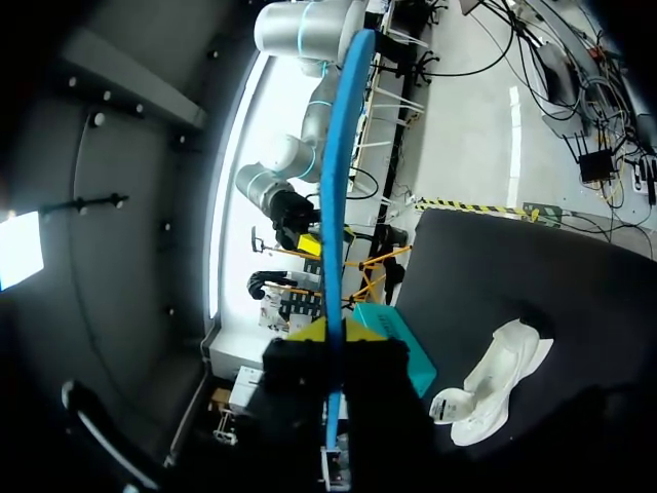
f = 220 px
Please tell me the depth of the insole located at (488, 392) as seen from the camera. (in meters) Roughly is fine. Leave out the unit. Answer: 0.2
What's the spatial distance between the insole located at (488, 392) and the spot at pixel (290, 148), in meters? Roughly is fine. Leave out the unit. Answer: 0.6
The spot at pixel (205, 405) and the spot at pixel (443, 279): which is further from the camera? Answer: spot at pixel (205, 405)
Which of these two is further from the camera: the spot at pixel (440, 291), the spot at pixel (239, 115)? Answer: spot at pixel (239, 115)
How far does the camera sit from the spot at pixel (218, 333), in meters? Roughly is fine. Leave out the unit. Answer: 3.4
Which is closer to the camera if you compare the spot at pixel (283, 71) and the spot at pixel (290, 148)? Answer: spot at pixel (290, 148)
For the log: distance between the spot at pixel (283, 71) and the spot at pixel (205, 405), in meters? Roughly is fine. Leave out the unit. Answer: 5.7
